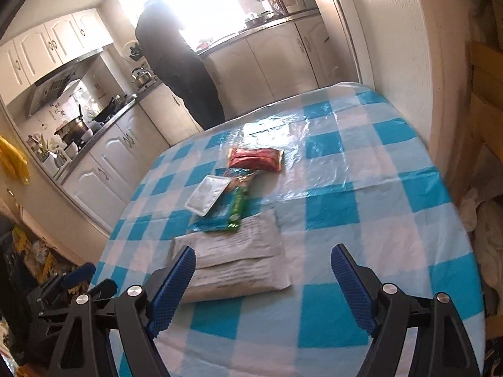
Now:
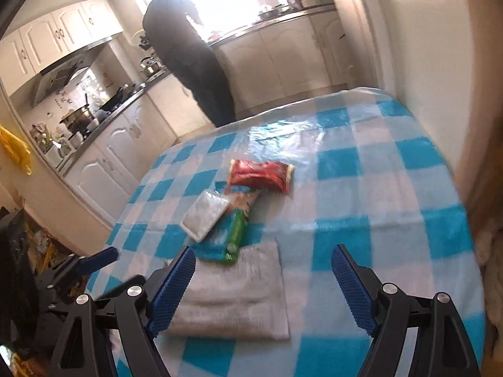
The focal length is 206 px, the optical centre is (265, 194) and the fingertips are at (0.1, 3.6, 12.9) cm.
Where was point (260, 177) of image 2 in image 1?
[256, 158]
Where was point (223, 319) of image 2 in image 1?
[230, 278]
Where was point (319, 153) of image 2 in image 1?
[306, 139]
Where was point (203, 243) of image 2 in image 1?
[208, 217]
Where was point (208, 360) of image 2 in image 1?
[217, 324]
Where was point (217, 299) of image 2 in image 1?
[223, 262]
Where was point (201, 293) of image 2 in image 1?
[208, 258]
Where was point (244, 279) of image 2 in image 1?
[246, 242]
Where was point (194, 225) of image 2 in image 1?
[198, 204]
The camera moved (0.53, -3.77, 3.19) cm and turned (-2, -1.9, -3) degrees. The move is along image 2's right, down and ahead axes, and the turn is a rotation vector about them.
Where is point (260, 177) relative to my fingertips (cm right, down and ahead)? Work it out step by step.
Same point in image 1: (256, 158)
Lens distortion: small
Corrected for the turn = (256, 158) rotated by (2, 1.9, 3) degrees = (265, 150)
Shift in y = 150 - 177 = -27 px
Pixels from centre = 150 - 194 = -44 px
Depth = (focal length * move down - pixels from centre * move ahead) / shift = (206 * (-3.77) - (-44) * 3.19) / (-27) = (-776.62 - (-140.36)) / (-27) = -636.26 / (-27) = 23.6 cm
Right of the camera = (x - centre x) * depth / focal length = (260 - 265) * 23.6 / 206 = -0.6 cm
Down from the camera = (y - centre y) * depth / focal length = (177 - 194) * 23.6 / 206 = -1.9 cm
From the fingertips = (right, down, depth) - fingertips = (-0.6, -1.9, 23.6) - (0.1, 3.6, 12.9) = (-0.7, -5.5, 10.7) cm
Between the fingers? no
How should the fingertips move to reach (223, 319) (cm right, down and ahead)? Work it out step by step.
Same point in image 1: (230, 278)
Lens distortion: too large to triangulate
Depth ≈ 15.2 cm
Right of the camera ≈ -3.6 cm
Down from the camera ≈ 10.7 cm
From the fingertips = (right, down, depth) - fingertips = (-3.6, 10.7, 15.2) - (0.1, 3.6, 12.9) = (-3.7, 7.1, 2.3) cm
Between the fingers? no
